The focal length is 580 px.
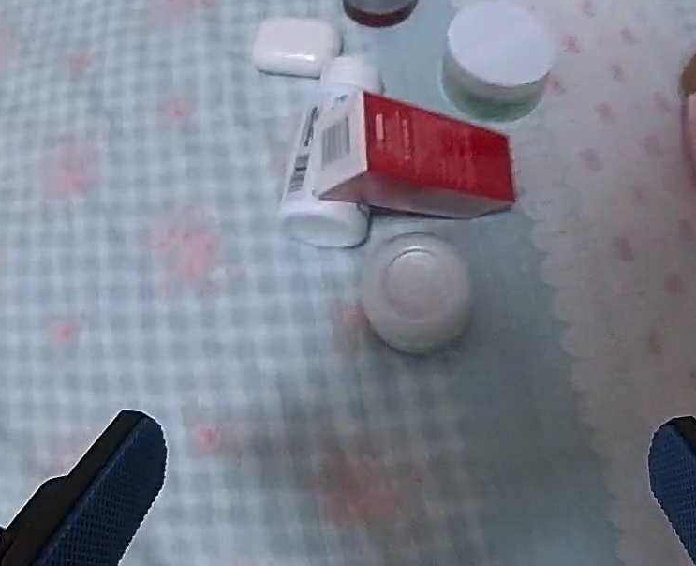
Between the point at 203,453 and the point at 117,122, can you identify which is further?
the point at 117,122

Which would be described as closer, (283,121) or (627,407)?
(627,407)

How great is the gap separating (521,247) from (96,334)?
0.868 feet

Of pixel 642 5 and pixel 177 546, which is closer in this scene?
pixel 177 546

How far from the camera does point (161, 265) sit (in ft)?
1.120

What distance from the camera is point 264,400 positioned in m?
0.320

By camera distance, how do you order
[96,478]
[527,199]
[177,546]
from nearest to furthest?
1. [96,478]
2. [177,546]
3. [527,199]

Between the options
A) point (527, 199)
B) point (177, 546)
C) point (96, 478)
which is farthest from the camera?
point (527, 199)

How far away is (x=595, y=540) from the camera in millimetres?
287

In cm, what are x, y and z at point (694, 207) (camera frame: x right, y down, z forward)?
(23.4, -5.1, 34.0)

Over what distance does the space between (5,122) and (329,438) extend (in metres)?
0.329

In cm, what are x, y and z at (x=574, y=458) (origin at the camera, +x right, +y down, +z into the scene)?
(12.7, 10.1, 30.2)

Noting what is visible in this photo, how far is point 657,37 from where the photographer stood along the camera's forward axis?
380 mm

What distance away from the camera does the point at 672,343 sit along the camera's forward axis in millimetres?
317

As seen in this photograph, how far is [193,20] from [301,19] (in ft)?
0.276

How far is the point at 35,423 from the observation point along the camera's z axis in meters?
0.316

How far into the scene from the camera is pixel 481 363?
12.63 inches

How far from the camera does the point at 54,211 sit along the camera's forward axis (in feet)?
1.155

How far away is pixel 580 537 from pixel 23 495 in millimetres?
334

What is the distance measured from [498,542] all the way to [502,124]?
0.854 feet

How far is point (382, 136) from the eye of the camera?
27.4 centimetres

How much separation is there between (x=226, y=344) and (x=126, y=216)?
0.350 feet

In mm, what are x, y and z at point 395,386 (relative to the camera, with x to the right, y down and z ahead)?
(26, 58, 319)
